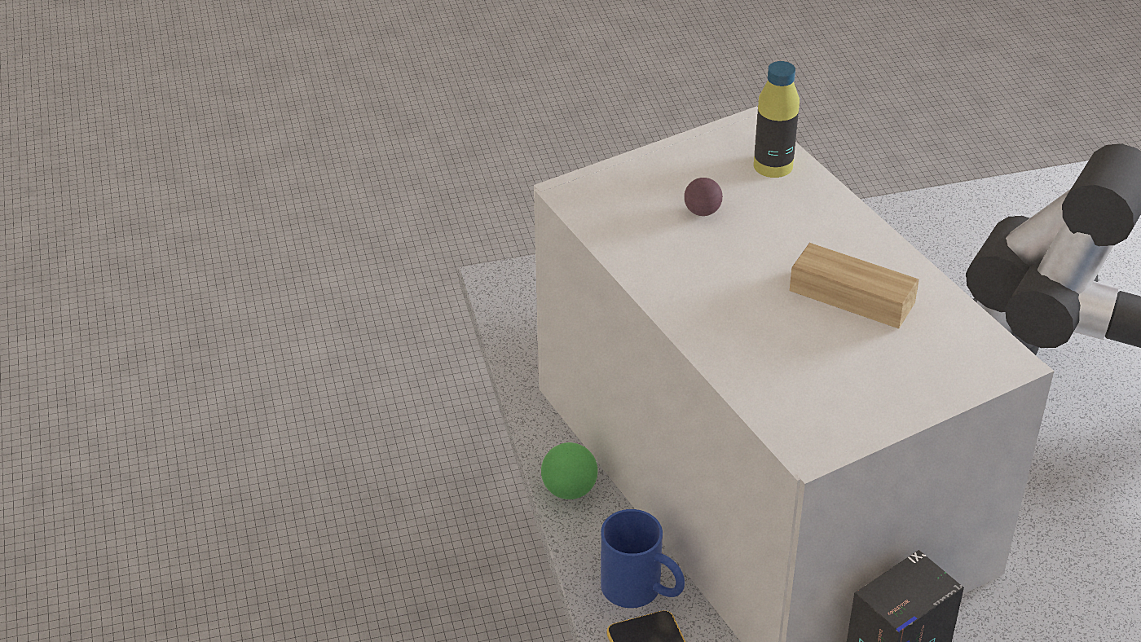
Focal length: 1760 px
- the mug at pixel x=638, y=567 distance from viewpoint (metres): 1.91
- the spot at x=213, y=345 distance from viewpoint (metres): 3.40
- the ball at pixel x=703, y=196 distance from viewpoint (metres): 1.93
